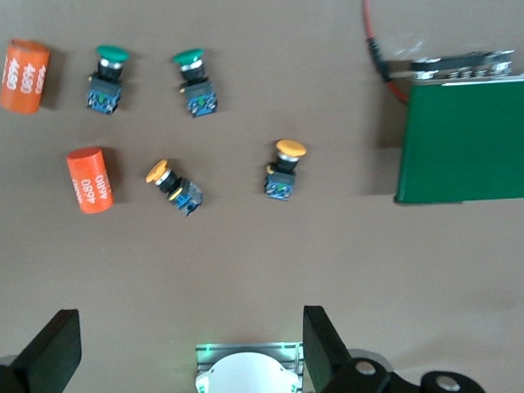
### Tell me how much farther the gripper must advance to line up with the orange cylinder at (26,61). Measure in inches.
approximately 11.5 inches

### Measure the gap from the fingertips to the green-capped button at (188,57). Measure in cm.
approximately 34.4 centimetres

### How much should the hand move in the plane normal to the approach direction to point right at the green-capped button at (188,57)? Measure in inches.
left: 1.0 inches, up: 6.8 inches

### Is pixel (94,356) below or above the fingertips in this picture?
below

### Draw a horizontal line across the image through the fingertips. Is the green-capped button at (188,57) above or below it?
above

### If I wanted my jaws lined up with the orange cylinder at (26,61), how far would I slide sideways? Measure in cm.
left: 21.4 centimetres

